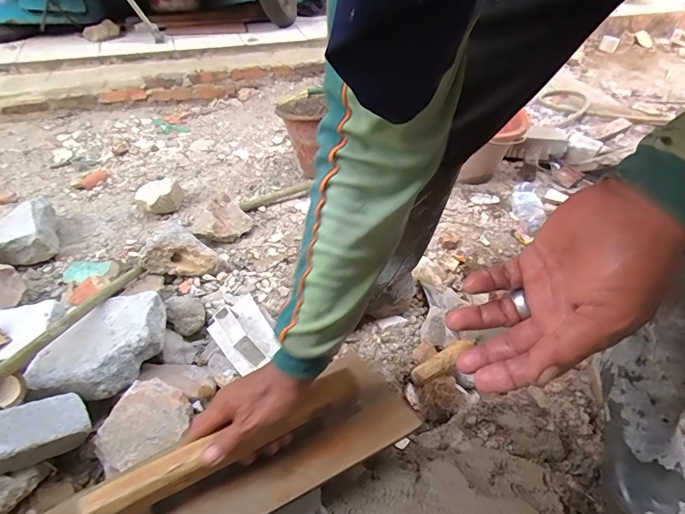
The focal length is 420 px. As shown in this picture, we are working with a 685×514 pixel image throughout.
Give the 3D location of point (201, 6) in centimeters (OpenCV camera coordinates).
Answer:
(-70.4, -125.1, 209.0)

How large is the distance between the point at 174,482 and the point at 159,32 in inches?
82.53

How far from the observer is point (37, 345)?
641 millimetres

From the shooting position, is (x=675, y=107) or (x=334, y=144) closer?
(x=334, y=144)

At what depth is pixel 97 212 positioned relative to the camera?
46.19 inches

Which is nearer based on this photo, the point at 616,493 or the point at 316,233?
the point at 316,233

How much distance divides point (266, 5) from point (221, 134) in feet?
2.841

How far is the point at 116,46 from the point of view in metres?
1.870

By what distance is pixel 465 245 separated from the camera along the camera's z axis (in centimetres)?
105.9

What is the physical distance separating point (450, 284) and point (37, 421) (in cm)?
77.5

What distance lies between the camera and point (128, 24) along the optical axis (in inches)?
76.77

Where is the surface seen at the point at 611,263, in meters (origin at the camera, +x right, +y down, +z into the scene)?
(0.149, 0.004, 0.233)

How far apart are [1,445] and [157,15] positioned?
1.980 m

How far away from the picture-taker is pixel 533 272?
30.8 centimetres

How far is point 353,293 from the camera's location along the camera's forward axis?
0.419 metres

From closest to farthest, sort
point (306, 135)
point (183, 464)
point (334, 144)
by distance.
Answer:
point (334, 144) < point (183, 464) < point (306, 135)

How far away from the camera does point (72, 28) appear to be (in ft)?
6.242

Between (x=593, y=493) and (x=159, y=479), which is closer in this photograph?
(x=159, y=479)

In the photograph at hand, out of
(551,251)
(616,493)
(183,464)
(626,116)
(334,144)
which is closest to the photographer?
(551,251)

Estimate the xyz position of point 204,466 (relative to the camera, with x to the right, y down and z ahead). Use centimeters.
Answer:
(-14.0, 21.2, 42.3)

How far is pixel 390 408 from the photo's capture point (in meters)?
0.518

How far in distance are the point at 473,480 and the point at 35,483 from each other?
24.30 inches

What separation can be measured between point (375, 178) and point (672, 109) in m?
2.163
